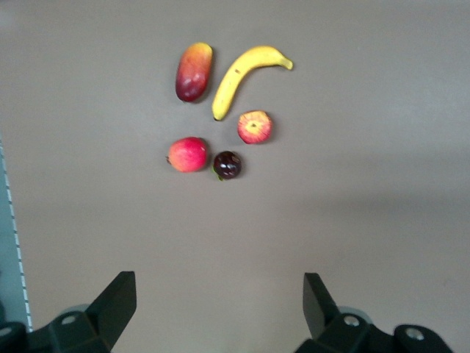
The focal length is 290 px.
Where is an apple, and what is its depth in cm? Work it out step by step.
Location: (255, 127)
Opposite edges: (237, 127), (272, 127)
Apparent span = 272 − 237 = 35 px
Physical span ≈ 6.7 cm
Depth = focal length × physical span / apparent span = 290 × 6.7 / 35 = 55.5 cm
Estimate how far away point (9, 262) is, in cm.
75.9
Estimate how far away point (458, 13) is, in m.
0.529
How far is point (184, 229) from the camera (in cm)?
67.7
